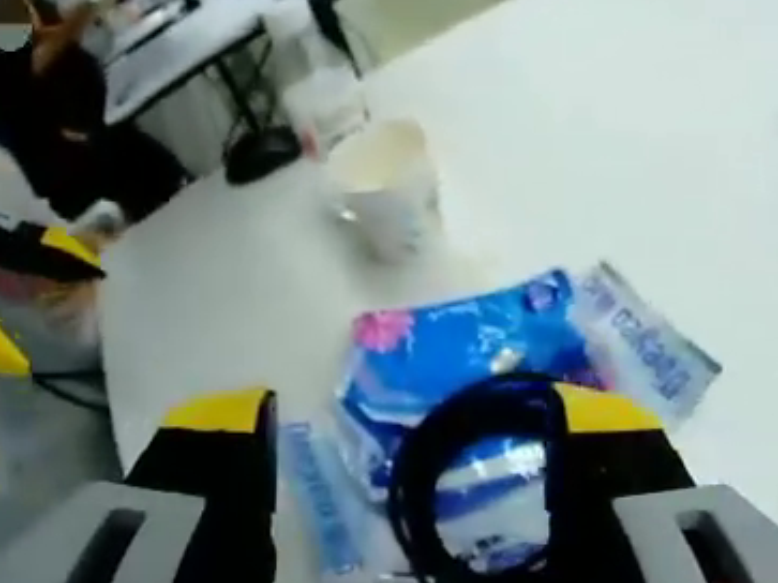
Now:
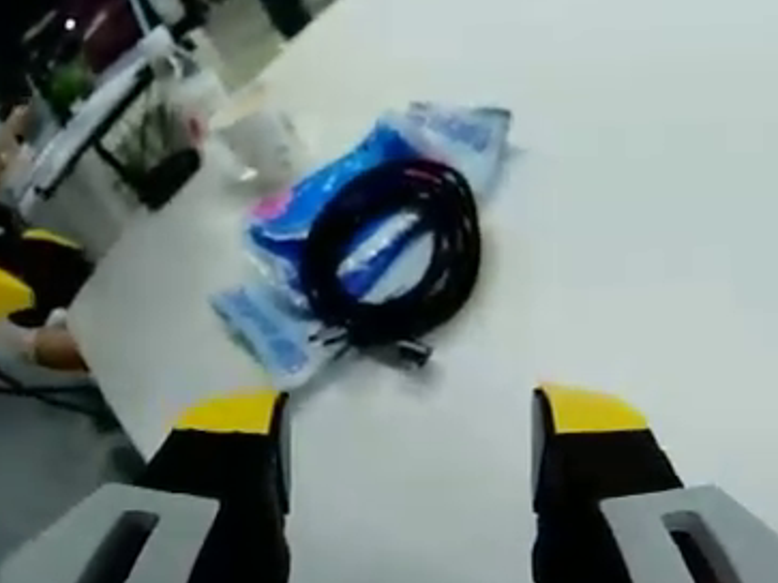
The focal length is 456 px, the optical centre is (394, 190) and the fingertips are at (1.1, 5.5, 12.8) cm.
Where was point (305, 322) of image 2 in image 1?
[374, 516]
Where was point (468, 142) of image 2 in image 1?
[659, 376]
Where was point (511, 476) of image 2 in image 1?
out of view
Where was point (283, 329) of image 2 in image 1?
[344, 510]
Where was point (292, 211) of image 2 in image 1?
[404, 358]
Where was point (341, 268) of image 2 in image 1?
[441, 486]
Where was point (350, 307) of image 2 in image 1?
[436, 557]
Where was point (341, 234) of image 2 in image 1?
[457, 444]
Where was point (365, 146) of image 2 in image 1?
[526, 298]
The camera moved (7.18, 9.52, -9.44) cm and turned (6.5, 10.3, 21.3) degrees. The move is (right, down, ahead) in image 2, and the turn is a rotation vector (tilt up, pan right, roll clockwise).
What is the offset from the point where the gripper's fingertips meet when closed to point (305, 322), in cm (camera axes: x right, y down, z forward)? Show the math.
Same point in image 1: (374, 516)
Lens distortion: too large to triangulate
Estimated depth: about 25.3 cm
Right of the camera: about -5.1 cm
Down from the camera: about 7.6 cm
Offset = (right, down, depth) - fingertips = (-5.1, 7.6, 25.3) - (1.1, 5.5, 12.8) = (-6.2, 2.1, 12.5) cm
Between the fingers? no
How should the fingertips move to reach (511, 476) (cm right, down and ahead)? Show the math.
Same point in image 1: out of view, so can't triangulate
Estimated depth: about 14.9 cm
Right of the camera: about 4.6 cm
Down from the camera: about 11.2 cm
Offset = (right, down, depth) - fingertips = (4.6, 11.2, 14.9) - (1.1, 5.5, 12.8) = (3.5, 5.7, 2.1) cm
Between the fingers? no
